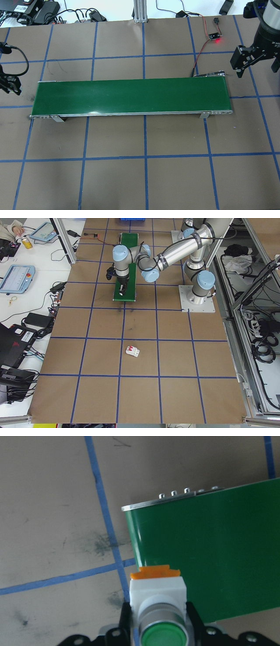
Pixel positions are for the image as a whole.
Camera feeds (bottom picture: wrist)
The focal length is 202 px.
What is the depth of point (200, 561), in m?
0.232
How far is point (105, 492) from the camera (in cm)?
28.7
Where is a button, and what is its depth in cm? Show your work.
Location: (156, 599)
Opposite edges: (130, 609), (185, 604)
Size in pixels = √((185 - 130)² + (609 - 604)²) = 55 px
Physical size ≈ 3.6 cm
Depth = focal length · physical size / size in pixels = 202 · 3.6 / 55 = 13.2 cm
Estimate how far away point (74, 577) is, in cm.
30.4
